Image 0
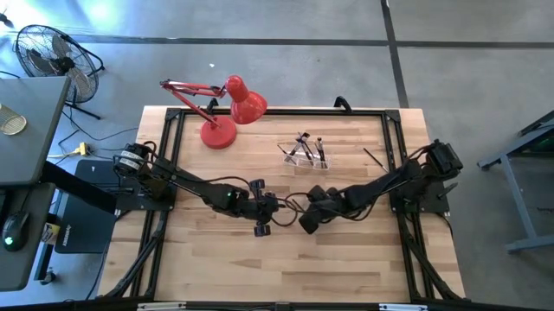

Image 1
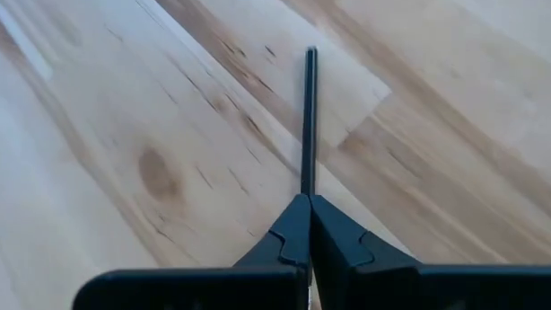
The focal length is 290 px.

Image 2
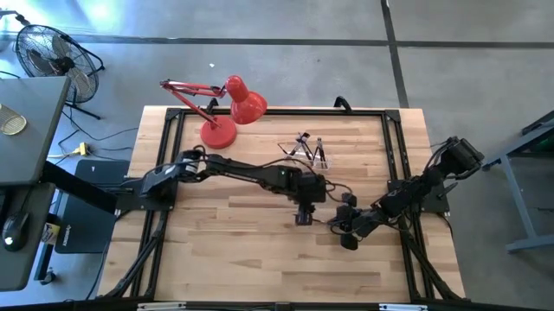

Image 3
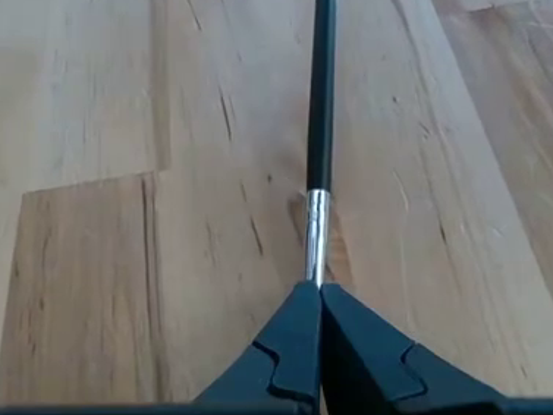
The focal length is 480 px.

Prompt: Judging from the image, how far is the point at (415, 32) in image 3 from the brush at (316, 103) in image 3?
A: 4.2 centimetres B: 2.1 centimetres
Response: A

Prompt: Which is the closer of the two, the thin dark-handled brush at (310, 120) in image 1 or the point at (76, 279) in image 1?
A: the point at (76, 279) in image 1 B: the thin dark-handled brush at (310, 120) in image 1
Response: B

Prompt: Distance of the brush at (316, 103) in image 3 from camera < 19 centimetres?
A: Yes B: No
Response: A

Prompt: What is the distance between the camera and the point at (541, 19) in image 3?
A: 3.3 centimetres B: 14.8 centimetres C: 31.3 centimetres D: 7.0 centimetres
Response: B

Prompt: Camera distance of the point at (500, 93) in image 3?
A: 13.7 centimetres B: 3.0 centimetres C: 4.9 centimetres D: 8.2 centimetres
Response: A

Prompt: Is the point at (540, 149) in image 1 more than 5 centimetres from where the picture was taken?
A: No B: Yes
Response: B

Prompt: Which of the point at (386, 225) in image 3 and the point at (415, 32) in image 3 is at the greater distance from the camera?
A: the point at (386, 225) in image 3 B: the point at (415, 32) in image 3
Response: B

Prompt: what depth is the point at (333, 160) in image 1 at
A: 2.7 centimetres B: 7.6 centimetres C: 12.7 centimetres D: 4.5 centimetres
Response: C

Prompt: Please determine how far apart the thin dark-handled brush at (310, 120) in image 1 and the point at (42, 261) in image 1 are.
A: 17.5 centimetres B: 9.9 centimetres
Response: A

